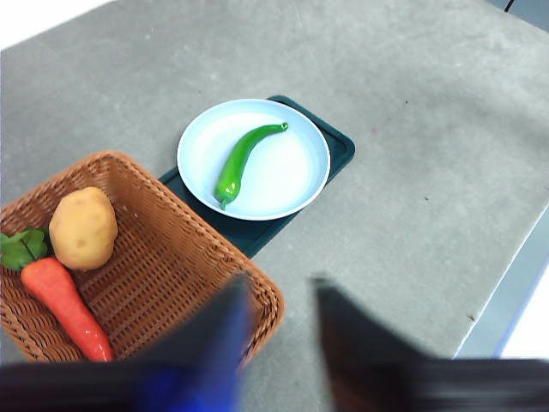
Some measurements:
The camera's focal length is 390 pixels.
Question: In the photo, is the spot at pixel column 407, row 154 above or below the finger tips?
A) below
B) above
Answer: B)

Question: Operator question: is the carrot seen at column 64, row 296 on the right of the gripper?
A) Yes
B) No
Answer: B)

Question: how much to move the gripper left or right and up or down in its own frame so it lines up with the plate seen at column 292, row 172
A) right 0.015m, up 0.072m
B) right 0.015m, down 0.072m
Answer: B)

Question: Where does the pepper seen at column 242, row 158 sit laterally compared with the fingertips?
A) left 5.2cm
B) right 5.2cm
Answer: A)

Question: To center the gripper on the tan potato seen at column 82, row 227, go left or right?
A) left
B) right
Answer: A)

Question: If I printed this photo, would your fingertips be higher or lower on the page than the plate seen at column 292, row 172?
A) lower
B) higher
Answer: A)

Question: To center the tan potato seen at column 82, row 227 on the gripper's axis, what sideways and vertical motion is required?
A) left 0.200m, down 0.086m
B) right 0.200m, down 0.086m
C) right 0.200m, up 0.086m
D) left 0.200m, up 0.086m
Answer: A)

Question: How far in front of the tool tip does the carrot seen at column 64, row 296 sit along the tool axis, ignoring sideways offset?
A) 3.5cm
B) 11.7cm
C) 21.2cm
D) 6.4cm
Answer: C)

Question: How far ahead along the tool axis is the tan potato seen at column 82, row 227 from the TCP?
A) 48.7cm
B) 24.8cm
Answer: B)

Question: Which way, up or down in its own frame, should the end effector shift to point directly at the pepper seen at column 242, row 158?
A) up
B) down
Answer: B)

